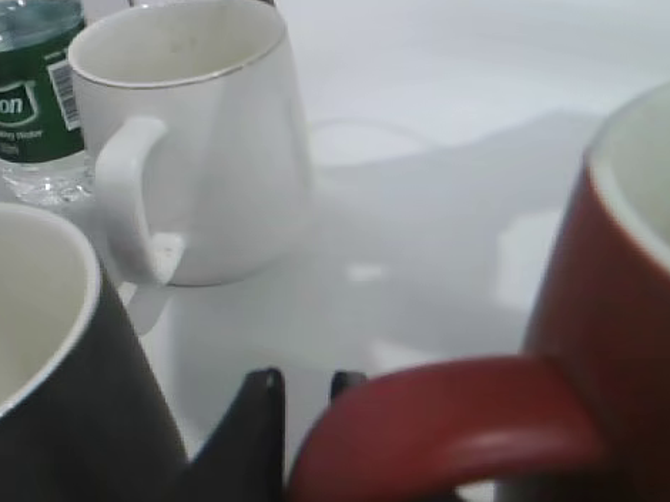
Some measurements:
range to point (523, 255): 11in
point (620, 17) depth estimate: 18in
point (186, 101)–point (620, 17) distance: 13in
